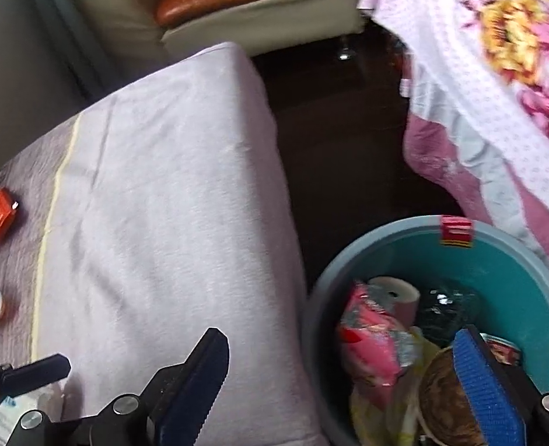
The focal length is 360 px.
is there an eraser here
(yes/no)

no

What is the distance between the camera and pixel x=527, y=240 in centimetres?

31.5

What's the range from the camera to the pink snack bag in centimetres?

25.6

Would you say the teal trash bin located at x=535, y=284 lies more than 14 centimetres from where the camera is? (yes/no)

yes

